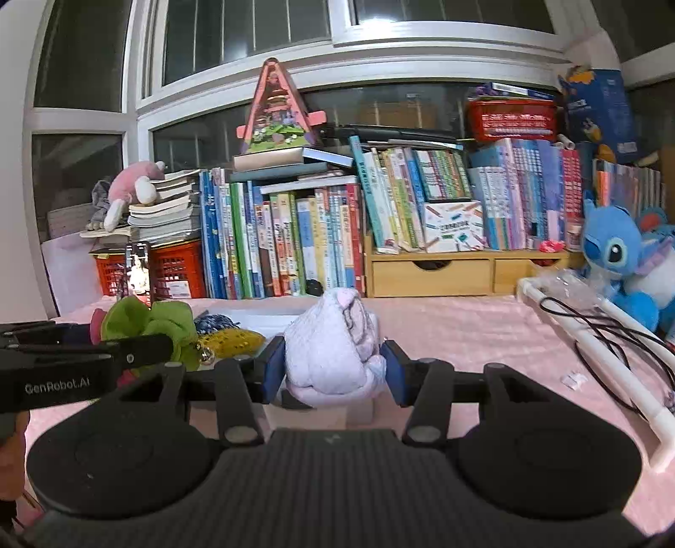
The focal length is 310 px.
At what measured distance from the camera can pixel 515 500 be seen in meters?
0.034

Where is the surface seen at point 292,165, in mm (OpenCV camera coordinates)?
(-83, -208, 611)

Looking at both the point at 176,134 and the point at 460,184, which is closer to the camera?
the point at 460,184

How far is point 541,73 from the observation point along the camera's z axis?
554 millimetres

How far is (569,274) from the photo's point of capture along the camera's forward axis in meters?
0.393

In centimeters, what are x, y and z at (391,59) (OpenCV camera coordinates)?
(14.1, -51.1, 64.0)

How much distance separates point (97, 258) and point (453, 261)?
87.0 centimetres

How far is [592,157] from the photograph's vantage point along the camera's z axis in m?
0.457

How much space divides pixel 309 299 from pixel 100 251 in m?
0.575

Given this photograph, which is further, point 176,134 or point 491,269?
point 176,134

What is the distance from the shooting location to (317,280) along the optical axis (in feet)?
2.209

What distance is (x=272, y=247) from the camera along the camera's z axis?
2.151 ft

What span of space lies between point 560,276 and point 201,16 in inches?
49.64

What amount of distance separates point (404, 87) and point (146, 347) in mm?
832

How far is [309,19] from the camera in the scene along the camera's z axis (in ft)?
2.373

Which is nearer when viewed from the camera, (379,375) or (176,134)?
(379,375)

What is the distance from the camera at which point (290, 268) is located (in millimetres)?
667

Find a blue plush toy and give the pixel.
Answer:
(620, 257)
